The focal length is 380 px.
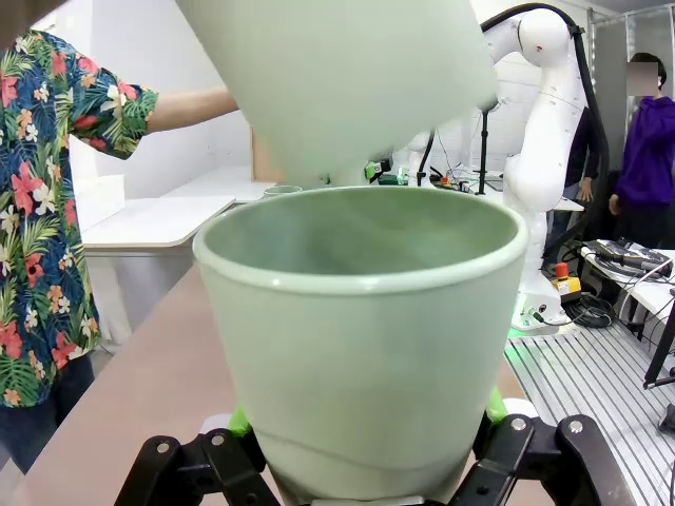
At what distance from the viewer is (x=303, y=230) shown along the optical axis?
11.9 centimetres

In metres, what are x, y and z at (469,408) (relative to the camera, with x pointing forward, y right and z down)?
(0.081, 0.030, 0.034)

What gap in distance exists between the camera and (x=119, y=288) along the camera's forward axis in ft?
6.19

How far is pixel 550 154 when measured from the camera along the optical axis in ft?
2.23

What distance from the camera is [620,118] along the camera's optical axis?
2663mm

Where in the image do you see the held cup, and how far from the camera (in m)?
[359,348], 0.064 m

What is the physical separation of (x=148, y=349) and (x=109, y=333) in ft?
6.00

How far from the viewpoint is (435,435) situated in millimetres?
78

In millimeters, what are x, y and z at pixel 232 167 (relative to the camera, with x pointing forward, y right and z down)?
(3091, -911, -789)

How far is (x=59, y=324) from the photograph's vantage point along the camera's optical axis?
0.52 m

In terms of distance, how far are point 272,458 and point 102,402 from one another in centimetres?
46.7

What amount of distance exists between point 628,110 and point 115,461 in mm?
3929

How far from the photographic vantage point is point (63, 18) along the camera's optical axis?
1300 millimetres

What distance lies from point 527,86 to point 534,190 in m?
3.04

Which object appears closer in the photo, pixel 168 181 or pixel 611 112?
pixel 168 181

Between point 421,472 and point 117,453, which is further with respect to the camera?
point 117,453

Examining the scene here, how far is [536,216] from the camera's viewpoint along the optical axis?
756 millimetres

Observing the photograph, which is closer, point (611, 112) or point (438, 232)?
point (438, 232)
